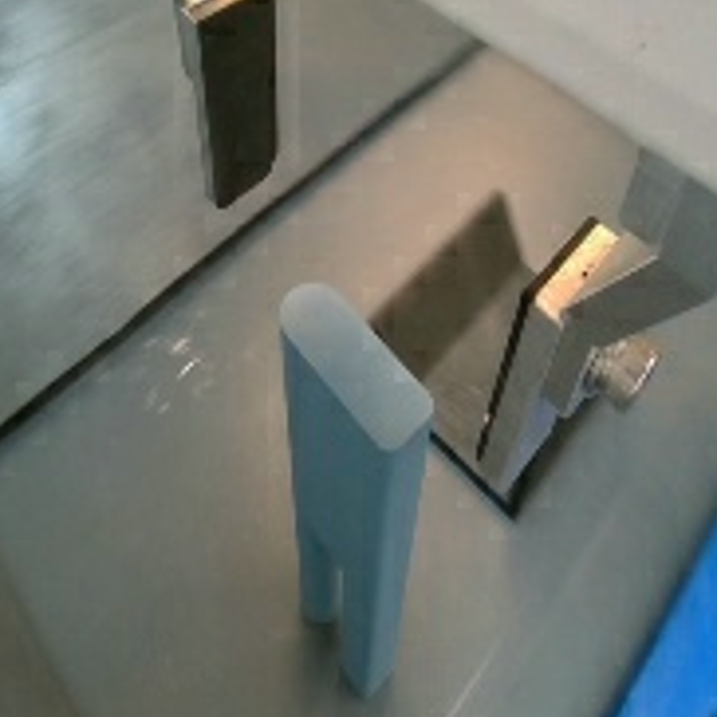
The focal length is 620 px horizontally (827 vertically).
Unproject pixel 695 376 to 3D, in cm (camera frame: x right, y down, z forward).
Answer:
(19.8, 0.8, 37.5)

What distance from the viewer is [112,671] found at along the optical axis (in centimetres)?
27.4

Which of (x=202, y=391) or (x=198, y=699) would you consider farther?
(x=202, y=391)

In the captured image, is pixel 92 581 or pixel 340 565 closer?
pixel 340 565

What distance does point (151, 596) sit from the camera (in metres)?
0.293

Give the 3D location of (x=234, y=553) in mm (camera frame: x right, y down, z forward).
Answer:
(-63, 75, 307)

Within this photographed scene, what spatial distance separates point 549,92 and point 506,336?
218 millimetres

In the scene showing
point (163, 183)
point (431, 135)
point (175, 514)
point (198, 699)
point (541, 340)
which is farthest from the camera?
point (431, 135)

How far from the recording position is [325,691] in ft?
0.901

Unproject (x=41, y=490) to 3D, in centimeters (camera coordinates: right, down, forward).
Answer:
(-17.2, 5.3, 32.0)

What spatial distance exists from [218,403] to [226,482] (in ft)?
0.135

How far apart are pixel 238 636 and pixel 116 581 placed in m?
0.067

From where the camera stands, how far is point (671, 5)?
66mm

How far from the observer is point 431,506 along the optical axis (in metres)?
0.325

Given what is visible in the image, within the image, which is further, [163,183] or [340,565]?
[163,183]

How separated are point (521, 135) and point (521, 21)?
0.438 metres

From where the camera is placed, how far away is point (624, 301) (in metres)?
0.097

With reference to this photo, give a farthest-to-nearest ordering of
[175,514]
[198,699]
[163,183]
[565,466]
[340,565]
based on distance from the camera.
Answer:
1. [163,183]
2. [565,466]
3. [175,514]
4. [198,699]
5. [340,565]

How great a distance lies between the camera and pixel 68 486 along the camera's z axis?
12.67 inches

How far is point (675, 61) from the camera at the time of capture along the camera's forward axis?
6.6cm

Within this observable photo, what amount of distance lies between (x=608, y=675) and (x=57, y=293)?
1.078 feet

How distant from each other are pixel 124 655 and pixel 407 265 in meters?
0.248

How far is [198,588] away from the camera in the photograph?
296mm
